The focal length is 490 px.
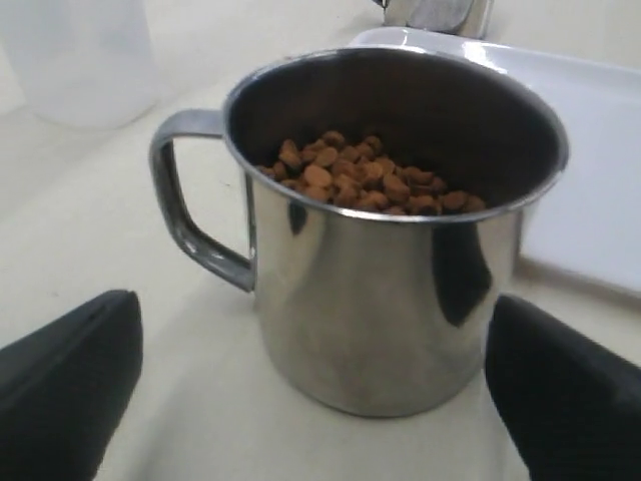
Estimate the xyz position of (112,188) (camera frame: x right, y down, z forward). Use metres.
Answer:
(-0.094, -0.013, 0.226)

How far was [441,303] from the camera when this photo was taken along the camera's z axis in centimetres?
11.3

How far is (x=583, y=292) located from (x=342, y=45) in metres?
0.242

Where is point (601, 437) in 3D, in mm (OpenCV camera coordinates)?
(44, 34, 77)

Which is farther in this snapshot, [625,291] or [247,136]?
[625,291]

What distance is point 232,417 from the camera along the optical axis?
0.469 ft

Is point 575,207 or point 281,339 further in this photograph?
point 575,207

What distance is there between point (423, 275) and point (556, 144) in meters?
0.045

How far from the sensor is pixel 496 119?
0.143 meters

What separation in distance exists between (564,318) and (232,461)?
11.8 cm

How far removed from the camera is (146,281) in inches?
7.17

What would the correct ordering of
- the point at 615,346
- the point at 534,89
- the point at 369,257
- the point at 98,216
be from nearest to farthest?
1. the point at 369,257
2. the point at 615,346
3. the point at 98,216
4. the point at 534,89

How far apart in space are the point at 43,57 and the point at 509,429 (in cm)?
24.9

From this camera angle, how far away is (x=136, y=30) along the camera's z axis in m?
0.255

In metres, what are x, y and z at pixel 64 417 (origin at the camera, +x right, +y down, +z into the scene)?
(-0.045, 0.036, 0.089)

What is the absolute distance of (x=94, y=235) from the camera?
0.201m

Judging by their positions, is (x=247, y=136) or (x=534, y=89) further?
(x=534, y=89)

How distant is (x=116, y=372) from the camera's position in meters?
0.108

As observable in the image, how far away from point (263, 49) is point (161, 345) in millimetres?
244

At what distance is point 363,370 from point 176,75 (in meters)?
0.251

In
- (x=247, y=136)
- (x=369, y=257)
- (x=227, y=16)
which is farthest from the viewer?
(x=227, y=16)

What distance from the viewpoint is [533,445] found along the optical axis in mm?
100

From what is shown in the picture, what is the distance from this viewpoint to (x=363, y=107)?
6.44 inches
